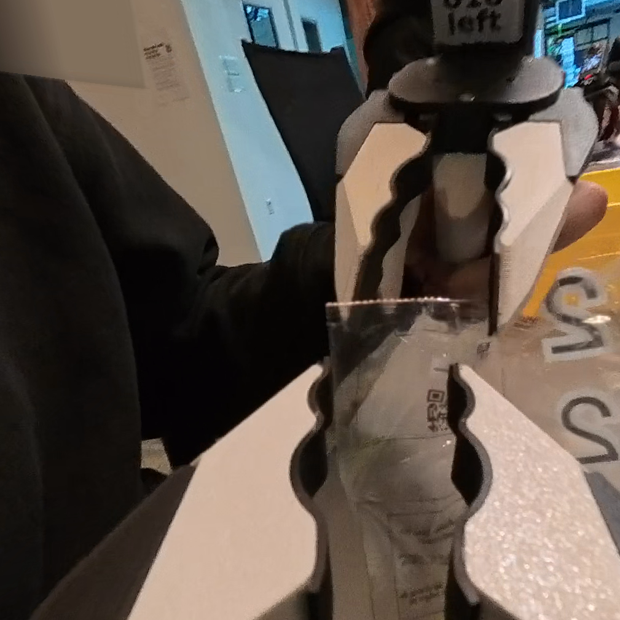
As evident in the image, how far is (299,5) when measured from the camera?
18.321 ft

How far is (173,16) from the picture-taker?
13.676ft

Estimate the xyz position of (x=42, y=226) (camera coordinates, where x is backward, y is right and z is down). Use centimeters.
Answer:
(-28.0, -12.5, -3.5)

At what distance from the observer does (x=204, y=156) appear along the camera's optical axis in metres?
4.412

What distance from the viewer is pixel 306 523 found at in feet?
0.252

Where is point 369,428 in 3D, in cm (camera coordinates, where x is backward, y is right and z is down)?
(-13.4, 1.7, 3.4)

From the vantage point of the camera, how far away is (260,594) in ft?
0.213

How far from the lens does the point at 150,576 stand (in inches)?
2.78

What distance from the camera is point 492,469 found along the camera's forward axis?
0.278 feet

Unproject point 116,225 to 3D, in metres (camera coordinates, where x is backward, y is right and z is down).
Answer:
(-0.347, -0.113, -0.045)

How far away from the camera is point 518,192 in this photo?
0.541ft

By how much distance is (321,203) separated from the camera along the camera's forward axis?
128.2 centimetres
